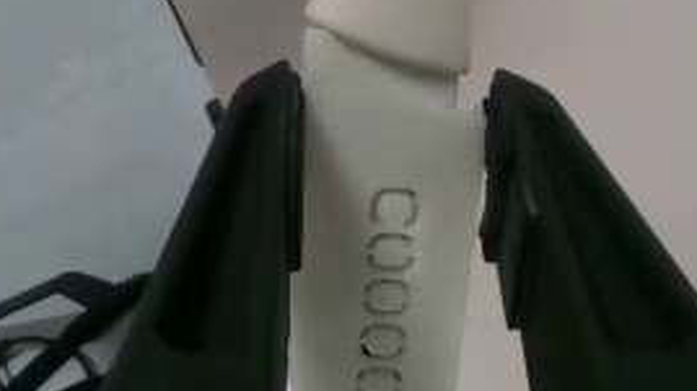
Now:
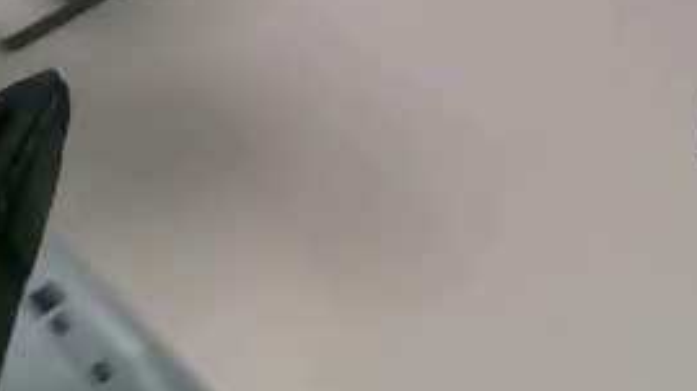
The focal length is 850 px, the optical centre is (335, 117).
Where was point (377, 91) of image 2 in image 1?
[696, 131]
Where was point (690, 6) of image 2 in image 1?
out of view
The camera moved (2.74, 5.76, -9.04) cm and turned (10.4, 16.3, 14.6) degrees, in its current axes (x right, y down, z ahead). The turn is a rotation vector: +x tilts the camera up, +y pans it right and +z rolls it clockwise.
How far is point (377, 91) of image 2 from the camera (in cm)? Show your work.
Same point in image 1: (696, 131)
Lens distortion: small
Without the rotation = (696, 131) rotated by (-10.4, -16.3, -14.6) degrees = (451, 223)
Disparity in y = 223 - 91 = 132 px
Pixels from centre = 223 - 117 = 106 px
Depth = (focal length * move down - pixels from centre * move ahead) / disparity = (850 * 5.76 - 106 * (-9.04)) / 132 = (4896 - (-958.24)) / 132 = 5854.24 / 132 = 44.4 cm
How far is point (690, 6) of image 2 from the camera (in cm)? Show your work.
Same point in image 1: out of view, so can't triangulate
Depth ≈ 47.5 cm
